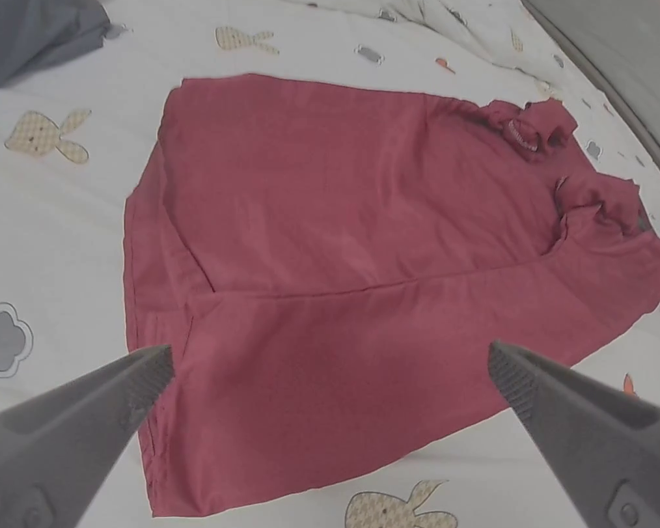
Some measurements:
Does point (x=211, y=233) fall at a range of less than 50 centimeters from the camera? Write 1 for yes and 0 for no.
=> 1
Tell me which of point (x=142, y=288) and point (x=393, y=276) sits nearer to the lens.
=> point (x=142, y=288)
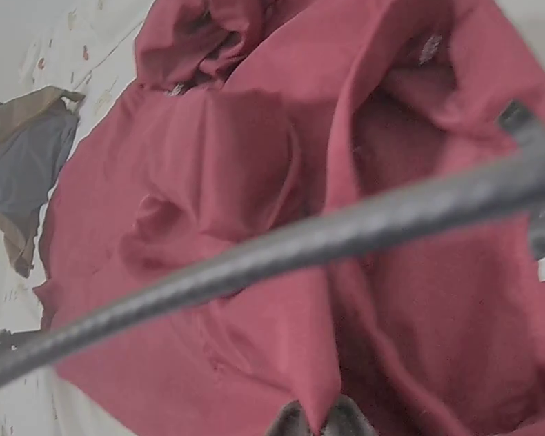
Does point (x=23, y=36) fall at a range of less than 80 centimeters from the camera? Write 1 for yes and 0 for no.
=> 0
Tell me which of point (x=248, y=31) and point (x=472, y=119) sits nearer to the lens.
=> point (x=472, y=119)
